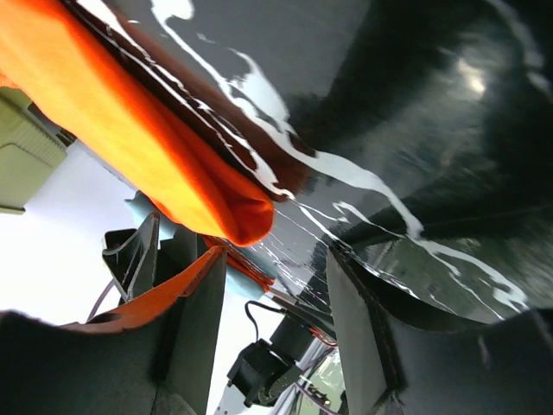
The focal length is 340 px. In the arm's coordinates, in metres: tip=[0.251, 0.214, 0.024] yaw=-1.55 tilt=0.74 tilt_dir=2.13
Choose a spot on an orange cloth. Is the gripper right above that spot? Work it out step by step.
Orange cloth: at (50, 56)
Spot straight below the gripper: (299, 225)
Gap right in the image ≈ -0.109 m
Gap up in the image ≈ 0.046 m
Image right, in the arm's axes = (cos(yaw), sin(yaw)) = (cos(-1.55), sin(-1.55)) = (0.021, -1.000)
Image up, in the arm's axes = (-sin(yaw), cos(yaw)) = (1.000, 0.021)
Move = gap right × image right + gap up × image up = -0.109 × (0.021, -1.000) + 0.046 × (1.000, 0.021) = (0.044, 0.110) m
Goal = tip + move = (0.251, 0.214) + (0.044, 0.110) = (0.295, 0.324) m
Length of the move = √(0.044² + 0.110²) = 0.118 m
Lined up (within 0.02 m)? 0.118 ≥ 0.02, so no
